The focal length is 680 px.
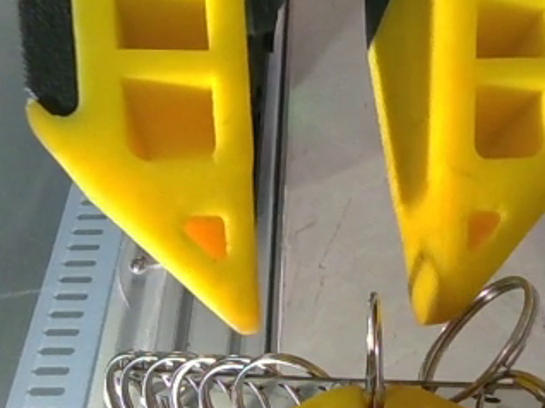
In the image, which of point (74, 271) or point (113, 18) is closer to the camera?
point (113, 18)

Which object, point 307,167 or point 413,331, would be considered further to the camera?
point 307,167

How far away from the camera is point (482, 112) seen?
3.53 inches

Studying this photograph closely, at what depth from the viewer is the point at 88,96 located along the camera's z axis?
0.270ft

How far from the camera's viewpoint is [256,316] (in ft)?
0.294

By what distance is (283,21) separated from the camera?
0.530m

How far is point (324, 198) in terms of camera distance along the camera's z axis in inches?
16.94

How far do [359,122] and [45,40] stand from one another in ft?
1.300

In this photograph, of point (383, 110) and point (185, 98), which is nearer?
point (185, 98)

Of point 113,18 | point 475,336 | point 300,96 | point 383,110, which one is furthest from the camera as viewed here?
point 300,96

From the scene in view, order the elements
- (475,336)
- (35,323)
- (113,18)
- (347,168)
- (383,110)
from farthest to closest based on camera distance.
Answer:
(347,168), (35,323), (475,336), (383,110), (113,18)

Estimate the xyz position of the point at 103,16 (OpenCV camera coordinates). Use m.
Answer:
(-0.020, -0.022, 0.082)

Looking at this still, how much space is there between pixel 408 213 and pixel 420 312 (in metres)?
0.016

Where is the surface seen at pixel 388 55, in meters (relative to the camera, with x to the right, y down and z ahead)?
(0.021, -0.027, 0.118)

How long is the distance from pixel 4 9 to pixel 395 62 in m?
0.518

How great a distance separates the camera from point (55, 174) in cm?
45.6

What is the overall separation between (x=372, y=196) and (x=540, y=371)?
146 mm

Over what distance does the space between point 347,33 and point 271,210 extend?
176mm

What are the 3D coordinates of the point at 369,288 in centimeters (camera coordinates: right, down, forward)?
(5.7, 4.9, 39.0)

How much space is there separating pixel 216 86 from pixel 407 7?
0.039m

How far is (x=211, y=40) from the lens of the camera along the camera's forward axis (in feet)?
0.272

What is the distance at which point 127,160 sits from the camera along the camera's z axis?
83mm

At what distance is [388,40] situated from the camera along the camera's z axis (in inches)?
4.64
